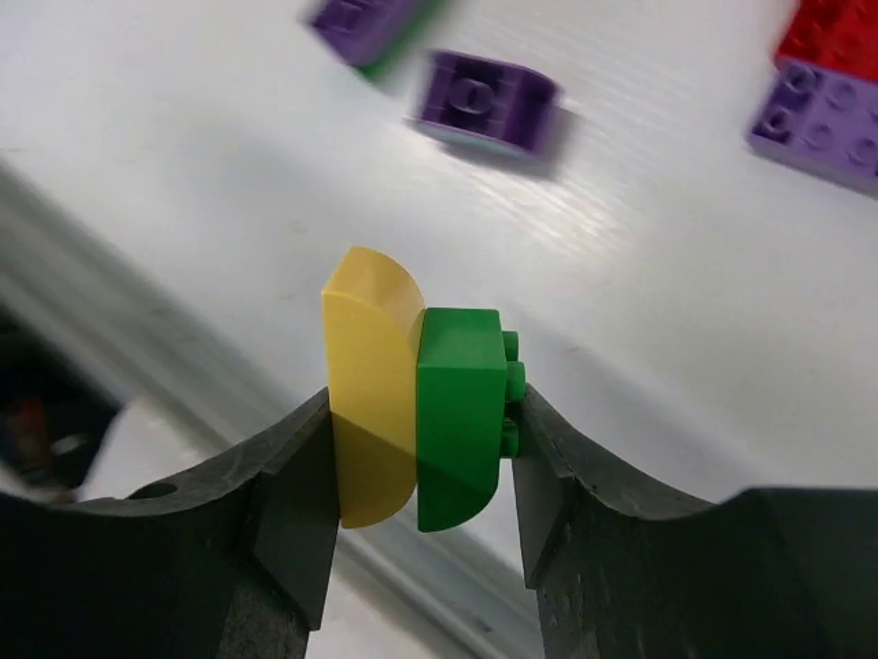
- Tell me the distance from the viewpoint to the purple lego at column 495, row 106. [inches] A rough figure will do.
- 9 in
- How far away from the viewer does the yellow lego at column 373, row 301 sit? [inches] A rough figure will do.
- 4 in
